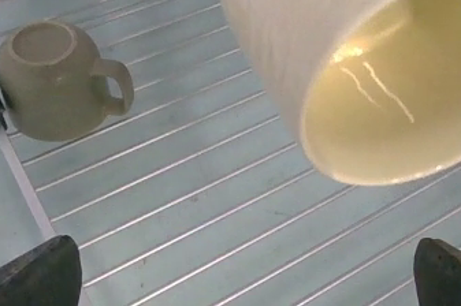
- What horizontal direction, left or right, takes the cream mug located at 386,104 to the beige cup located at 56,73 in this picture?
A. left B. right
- A
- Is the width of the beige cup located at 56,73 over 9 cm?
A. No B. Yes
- A
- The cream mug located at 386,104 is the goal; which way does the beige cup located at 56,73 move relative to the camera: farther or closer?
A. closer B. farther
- A
